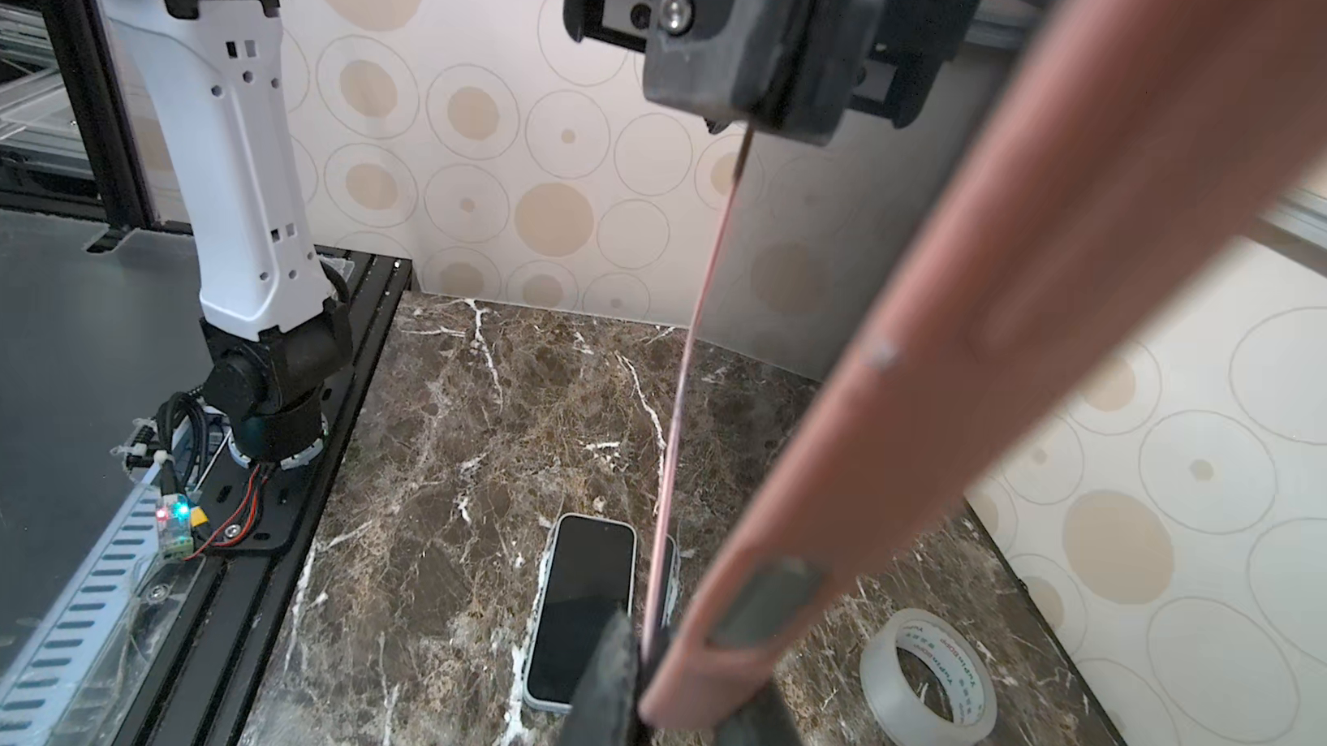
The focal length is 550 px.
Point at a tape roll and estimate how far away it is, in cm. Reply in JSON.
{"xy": [934, 739], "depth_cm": 42.5}
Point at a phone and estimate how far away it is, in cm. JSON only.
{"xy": [588, 590], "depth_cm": 45.5}
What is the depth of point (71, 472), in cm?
41.3
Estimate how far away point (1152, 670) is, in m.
0.522
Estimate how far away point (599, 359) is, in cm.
70.1
